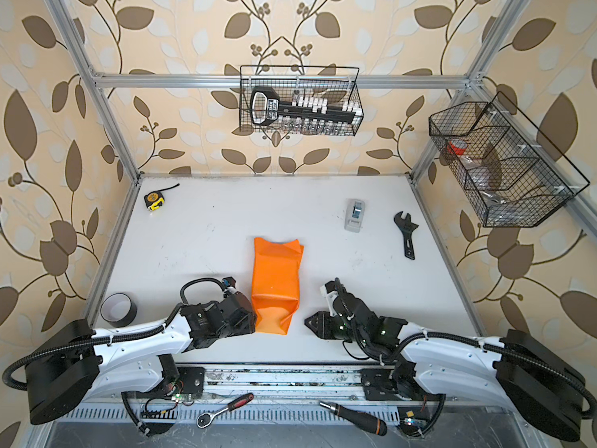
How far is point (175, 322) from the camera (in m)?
0.575
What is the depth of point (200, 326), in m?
0.601
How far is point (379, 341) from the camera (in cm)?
62.6
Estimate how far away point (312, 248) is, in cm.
100.8
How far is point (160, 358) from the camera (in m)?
0.659
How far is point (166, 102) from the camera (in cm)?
100.7
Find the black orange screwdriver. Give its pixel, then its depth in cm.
(370, 424), 68.1 cm
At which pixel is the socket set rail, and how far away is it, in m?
(266, 109), 0.862 m
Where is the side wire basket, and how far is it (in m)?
(492, 151), 0.816 m
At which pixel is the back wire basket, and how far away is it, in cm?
(274, 100), 83.3 cm
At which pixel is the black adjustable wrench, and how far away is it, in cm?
(406, 224), 105.8 cm
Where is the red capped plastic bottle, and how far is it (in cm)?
(458, 146), 89.0 cm
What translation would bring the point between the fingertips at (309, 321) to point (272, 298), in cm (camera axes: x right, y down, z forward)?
-10.7, -6.6, 0.1
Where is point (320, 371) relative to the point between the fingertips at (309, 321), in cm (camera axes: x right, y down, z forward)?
1.7, 10.6, -6.6
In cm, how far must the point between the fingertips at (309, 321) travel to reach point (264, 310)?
13.2
